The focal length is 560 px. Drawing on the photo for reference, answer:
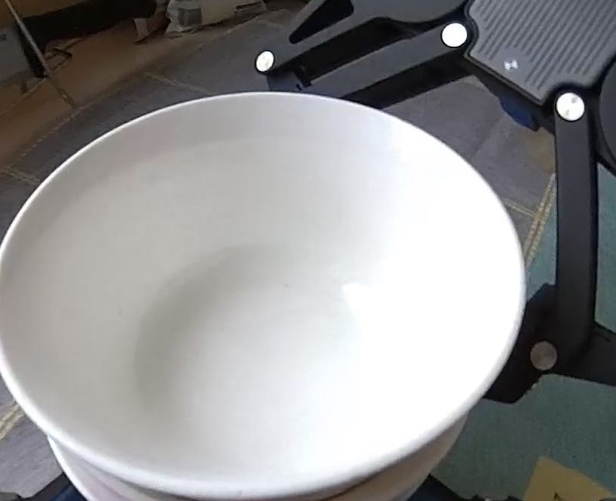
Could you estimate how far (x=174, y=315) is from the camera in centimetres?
14.6

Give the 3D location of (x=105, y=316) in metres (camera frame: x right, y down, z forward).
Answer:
(-0.049, 0.015, 0.130)

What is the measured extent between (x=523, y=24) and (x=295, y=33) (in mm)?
76

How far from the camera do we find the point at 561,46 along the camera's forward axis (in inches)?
5.13

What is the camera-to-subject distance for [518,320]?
0.092 metres

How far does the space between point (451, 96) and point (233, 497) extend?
0.414 metres

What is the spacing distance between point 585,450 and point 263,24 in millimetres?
460

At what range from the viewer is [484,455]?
215mm

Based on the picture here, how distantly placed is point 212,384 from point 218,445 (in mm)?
17

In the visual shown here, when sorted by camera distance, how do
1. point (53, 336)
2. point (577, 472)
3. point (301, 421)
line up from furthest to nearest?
point (577, 472) > point (301, 421) > point (53, 336)

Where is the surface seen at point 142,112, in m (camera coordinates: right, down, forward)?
(-0.119, -0.104, 0.394)

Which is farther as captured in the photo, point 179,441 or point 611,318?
point 611,318

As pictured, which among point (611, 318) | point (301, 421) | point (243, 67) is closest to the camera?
point (301, 421)

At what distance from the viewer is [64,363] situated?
10.9 cm

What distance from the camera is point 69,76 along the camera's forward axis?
0.444 metres

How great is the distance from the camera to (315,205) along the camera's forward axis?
15.4 cm

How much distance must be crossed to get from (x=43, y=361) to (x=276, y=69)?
12.3 cm

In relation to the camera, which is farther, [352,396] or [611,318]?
[611,318]

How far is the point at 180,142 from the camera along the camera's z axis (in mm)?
145

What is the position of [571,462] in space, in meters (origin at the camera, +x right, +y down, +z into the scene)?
(0.116, 0.086, 0.213)

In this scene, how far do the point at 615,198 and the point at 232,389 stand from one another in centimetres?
33.3

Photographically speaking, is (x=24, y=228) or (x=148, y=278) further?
(x=148, y=278)

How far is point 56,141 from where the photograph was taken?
36.7 cm
